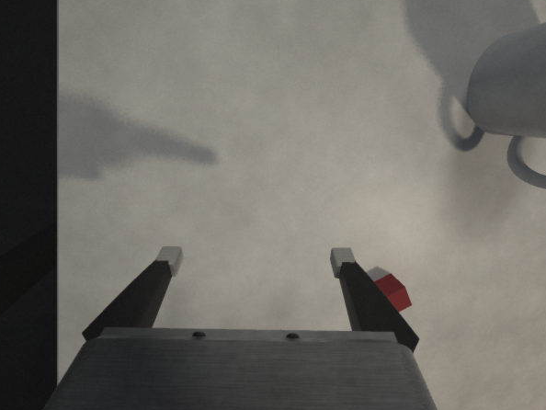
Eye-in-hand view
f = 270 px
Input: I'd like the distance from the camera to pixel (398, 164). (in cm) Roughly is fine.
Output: approximately 25 centimetres
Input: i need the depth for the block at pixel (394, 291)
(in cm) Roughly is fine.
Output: approximately 26 centimetres
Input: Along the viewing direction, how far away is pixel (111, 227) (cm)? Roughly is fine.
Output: approximately 22 centimetres
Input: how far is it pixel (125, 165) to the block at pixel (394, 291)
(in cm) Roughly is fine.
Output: approximately 26 centimetres
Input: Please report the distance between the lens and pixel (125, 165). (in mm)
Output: approximately 206 millimetres
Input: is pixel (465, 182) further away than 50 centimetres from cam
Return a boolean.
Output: false
